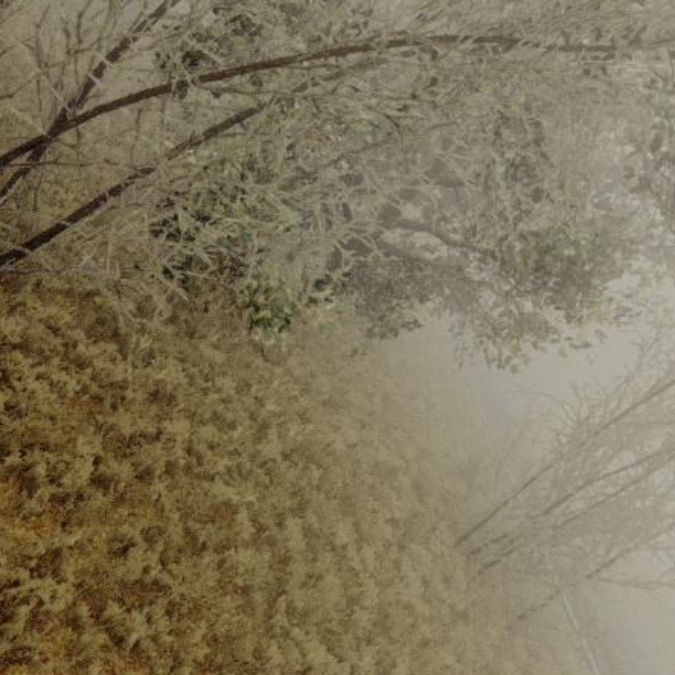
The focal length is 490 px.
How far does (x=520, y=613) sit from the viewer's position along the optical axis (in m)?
12.7

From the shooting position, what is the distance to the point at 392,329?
12426 millimetres

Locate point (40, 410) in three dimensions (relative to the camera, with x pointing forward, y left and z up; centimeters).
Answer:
(628, 370, -91)

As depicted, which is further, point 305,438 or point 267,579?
point 305,438

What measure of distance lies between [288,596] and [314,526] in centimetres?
164

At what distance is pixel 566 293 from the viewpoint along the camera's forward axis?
355 inches

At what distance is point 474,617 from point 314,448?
545cm

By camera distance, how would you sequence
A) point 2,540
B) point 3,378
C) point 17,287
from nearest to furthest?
1. point 2,540
2. point 3,378
3. point 17,287

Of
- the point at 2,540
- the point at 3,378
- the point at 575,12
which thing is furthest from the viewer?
the point at 3,378

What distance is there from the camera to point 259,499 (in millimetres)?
8154

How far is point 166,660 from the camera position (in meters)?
5.47

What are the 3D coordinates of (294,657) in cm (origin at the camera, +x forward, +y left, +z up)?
(649, 54, -419)

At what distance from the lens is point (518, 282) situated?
31.4 feet

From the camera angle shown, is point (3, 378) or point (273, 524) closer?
point (3, 378)

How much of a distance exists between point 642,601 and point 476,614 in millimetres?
18836

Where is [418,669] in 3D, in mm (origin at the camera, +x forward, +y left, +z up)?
(8881, -1484, -6010)

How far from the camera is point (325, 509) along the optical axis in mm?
9042

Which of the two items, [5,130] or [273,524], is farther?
[5,130]

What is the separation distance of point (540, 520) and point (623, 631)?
469 inches

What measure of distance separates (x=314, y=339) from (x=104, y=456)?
330 inches

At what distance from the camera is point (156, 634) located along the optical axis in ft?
18.3

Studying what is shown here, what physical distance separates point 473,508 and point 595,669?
576 centimetres

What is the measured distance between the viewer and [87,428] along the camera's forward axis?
21.4 feet
